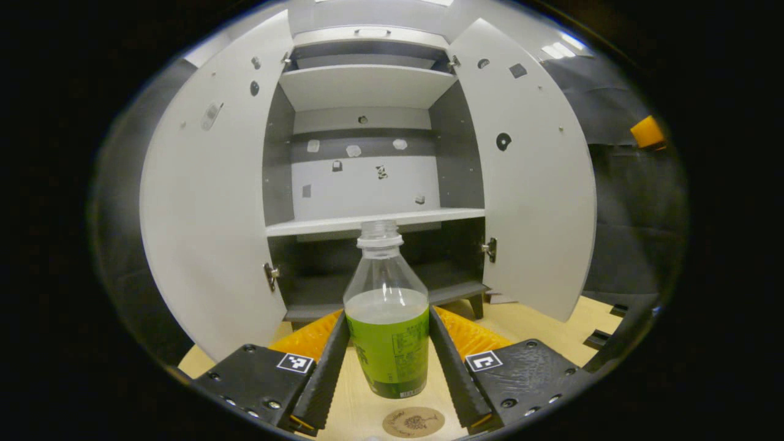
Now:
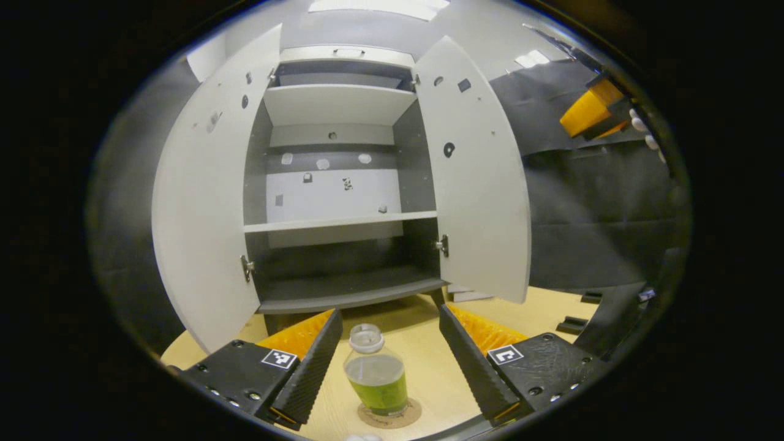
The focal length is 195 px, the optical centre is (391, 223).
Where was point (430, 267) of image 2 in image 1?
[469, 266]
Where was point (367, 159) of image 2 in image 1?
[403, 145]
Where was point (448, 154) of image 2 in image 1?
[502, 147]
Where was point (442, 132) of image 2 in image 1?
[494, 121]
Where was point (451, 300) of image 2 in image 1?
[488, 302]
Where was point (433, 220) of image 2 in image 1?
[480, 220]
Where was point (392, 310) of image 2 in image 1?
hidden
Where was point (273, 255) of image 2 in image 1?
[301, 249]
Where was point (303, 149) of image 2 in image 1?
[331, 135]
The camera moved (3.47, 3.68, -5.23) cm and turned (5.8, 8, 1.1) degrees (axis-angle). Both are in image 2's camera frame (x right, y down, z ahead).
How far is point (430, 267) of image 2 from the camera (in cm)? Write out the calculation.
Match in image 1: (469, 266)
Lens distortion: too large to triangulate
Depth ≈ 51.7 cm
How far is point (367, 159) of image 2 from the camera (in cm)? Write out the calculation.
Match in image 1: (403, 145)
Lens distortion: too large to triangulate
Depth ≈ 67.3 cm
